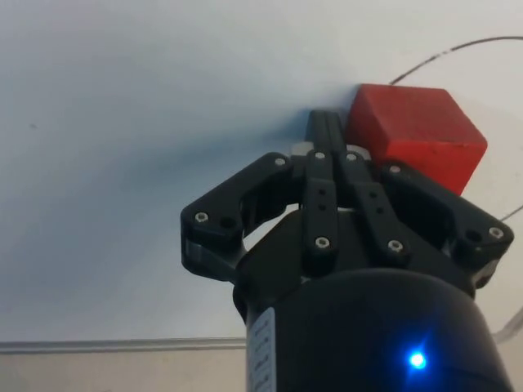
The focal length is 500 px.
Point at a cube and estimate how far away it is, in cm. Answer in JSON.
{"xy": [417, 134], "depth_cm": 22.4}
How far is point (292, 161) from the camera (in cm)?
19.8
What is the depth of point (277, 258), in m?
0.14
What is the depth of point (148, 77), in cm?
24.2
